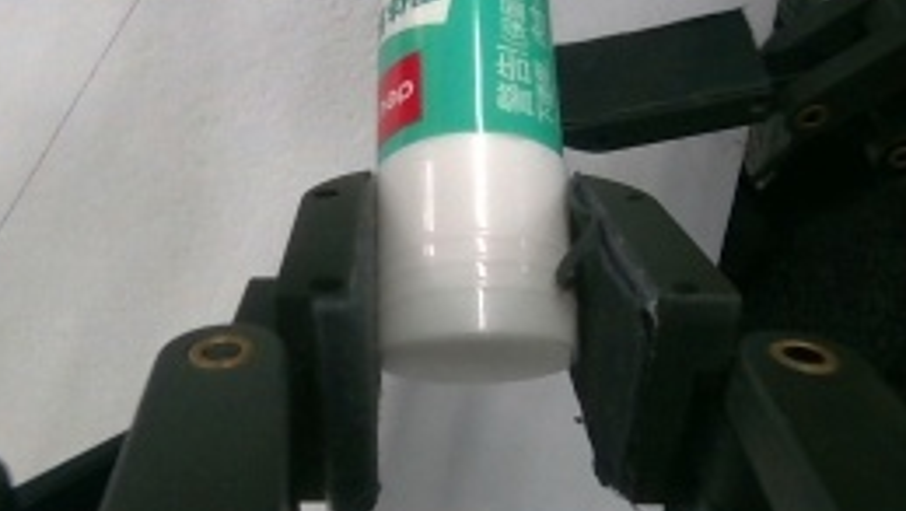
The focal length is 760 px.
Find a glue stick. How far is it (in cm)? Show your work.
Position in the image: (473, 180)
Edge pixels: (379, 136), (557, 136)
Size in the image = 557 - 379 = 178 px
Actual size ≈ 2.1 cm
Depth = focal length * actual size / size in the image = 760 * 2.1 / 178 = 9.0 cm
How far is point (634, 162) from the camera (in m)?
0.252
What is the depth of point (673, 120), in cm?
13.7
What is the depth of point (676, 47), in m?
0.140
